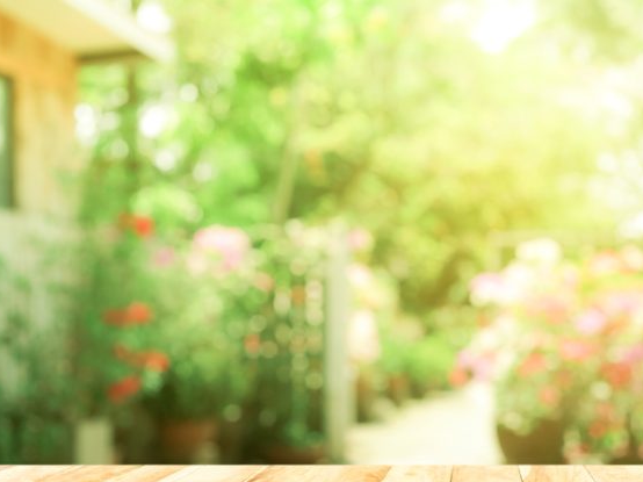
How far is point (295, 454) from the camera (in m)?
5.578
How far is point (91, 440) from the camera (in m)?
4.938
